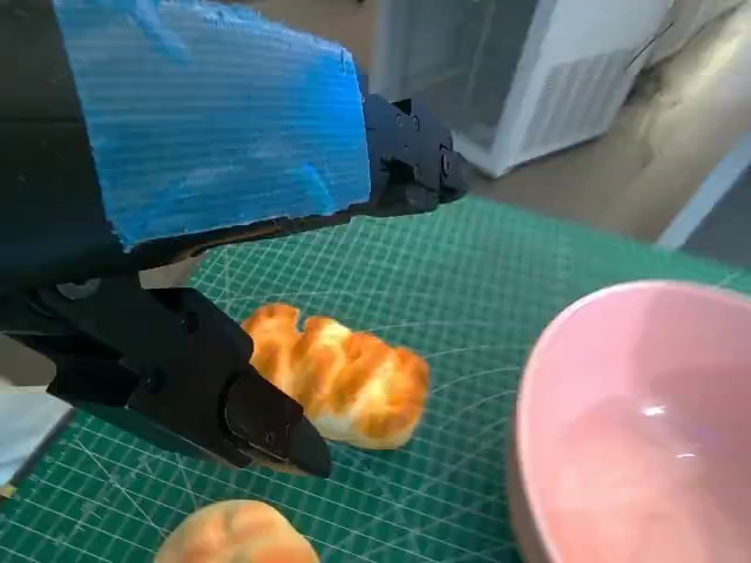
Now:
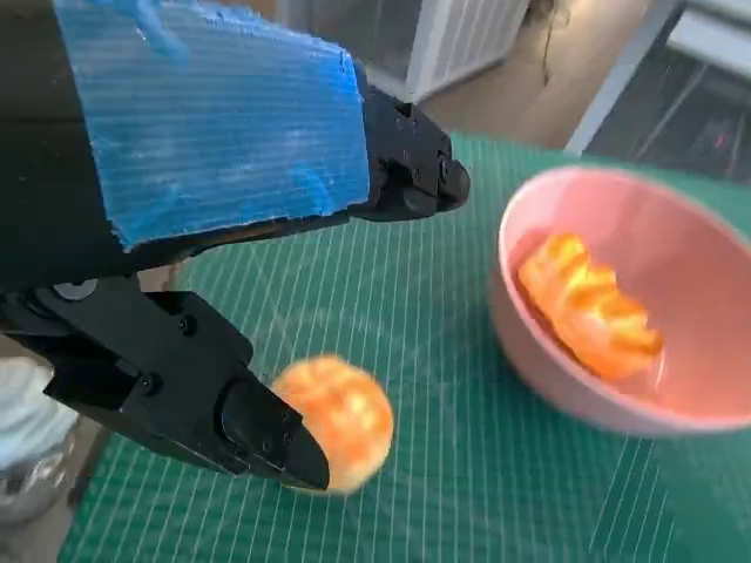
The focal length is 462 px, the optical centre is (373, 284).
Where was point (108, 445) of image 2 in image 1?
out of view
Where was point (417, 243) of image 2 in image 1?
[435, 342]
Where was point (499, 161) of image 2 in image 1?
[563, 248]
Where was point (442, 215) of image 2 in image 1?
[477, 309]
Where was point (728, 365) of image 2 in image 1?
out of view
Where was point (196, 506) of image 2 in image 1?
out of view
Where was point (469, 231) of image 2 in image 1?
[509, 335]
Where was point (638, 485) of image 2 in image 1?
out of view
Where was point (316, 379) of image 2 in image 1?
[224, 535]
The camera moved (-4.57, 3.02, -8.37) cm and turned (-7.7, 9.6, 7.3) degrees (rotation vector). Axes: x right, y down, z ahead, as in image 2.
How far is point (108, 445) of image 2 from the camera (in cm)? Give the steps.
In image 1: out of view, so can't triangulate
Depth by eye ≈ 26.9 cm
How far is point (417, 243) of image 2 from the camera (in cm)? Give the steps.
In image 1: (435, 342)
Lens distortion: small
Corrected for the turn = (435, 342) rotated by (7.7, -9.6, -7.3) degrees = (360, 276)
Parallax in x = 360 - 417 = -57 px
Pixels from centre = 360 - 373 = -13 px
Depth = (focal length × move right - pixels from centre × move ahead) / parallax = (462 × (-4.57) - (-13) × (-8.37)) / (-57) = (-2111.34 - 108.81) / (-57) = -2220.15 / (-57) = 39.0 cm
